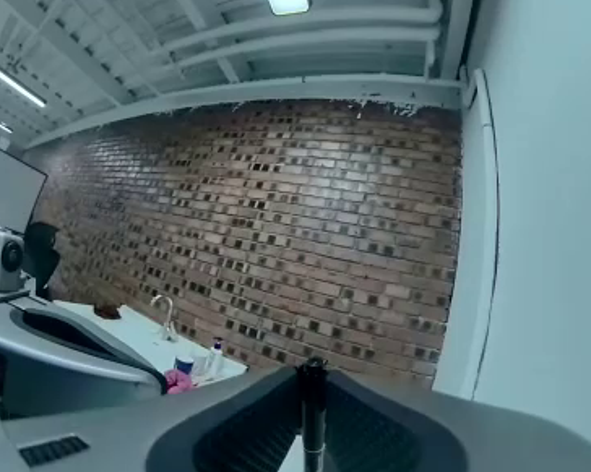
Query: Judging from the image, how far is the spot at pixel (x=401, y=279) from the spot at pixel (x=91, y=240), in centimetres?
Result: My estimate is 236.2 centimetres.
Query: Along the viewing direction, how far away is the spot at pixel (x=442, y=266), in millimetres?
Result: 963 millimetres, roughly.
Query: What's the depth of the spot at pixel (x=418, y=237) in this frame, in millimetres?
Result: It's about 1036 millimetres away.
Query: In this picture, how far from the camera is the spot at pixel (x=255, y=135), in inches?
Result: I'd estimate 60.0 inches.
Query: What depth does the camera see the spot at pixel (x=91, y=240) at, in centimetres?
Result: It's about 180.5 centimetres away.
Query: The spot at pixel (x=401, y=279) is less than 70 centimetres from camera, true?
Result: no
